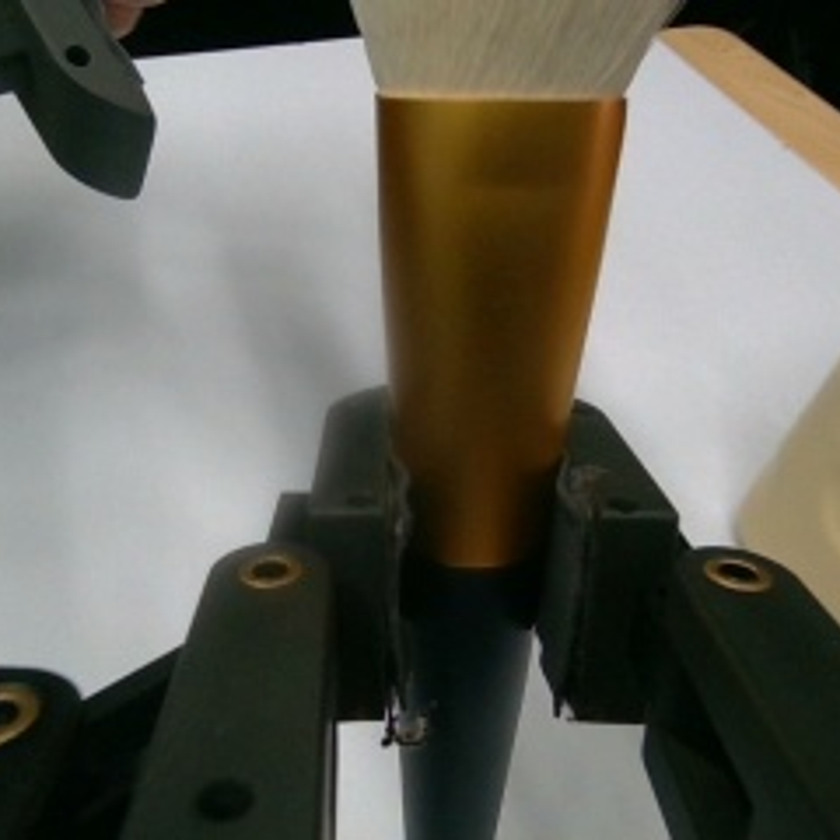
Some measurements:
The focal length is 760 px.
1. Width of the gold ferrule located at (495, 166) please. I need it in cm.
2.0 centimetres.
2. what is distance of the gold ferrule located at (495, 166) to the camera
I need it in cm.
6.6 centimetres.
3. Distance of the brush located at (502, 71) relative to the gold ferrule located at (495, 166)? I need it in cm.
0.8 centimetres.
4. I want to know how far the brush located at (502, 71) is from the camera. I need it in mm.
61 millimetres.
